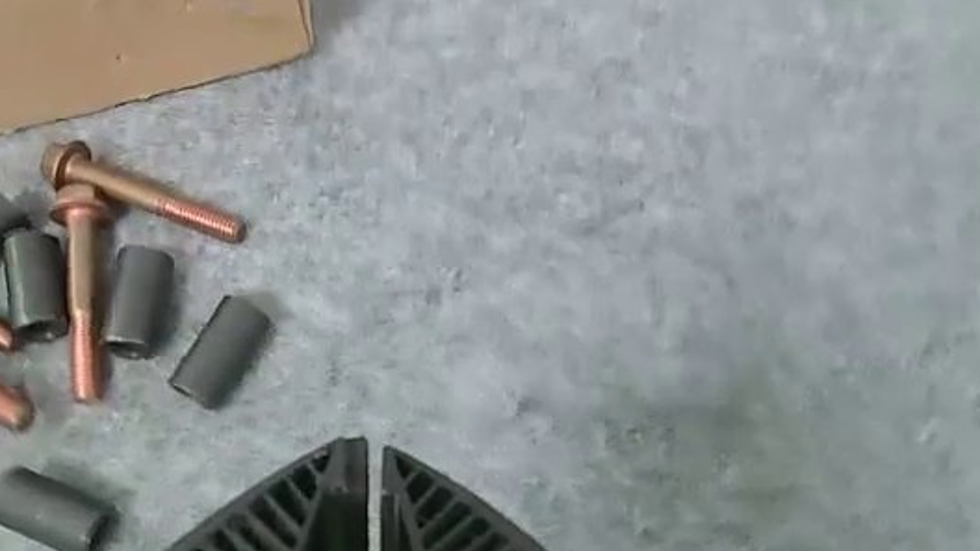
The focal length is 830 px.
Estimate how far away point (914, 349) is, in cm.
26.5
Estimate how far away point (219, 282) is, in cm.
28.8
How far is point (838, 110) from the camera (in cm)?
30.1
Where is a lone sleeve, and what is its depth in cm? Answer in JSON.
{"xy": [54, 512], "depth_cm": 24.4}
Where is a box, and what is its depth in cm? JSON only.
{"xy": [62, 32], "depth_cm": 27.9}
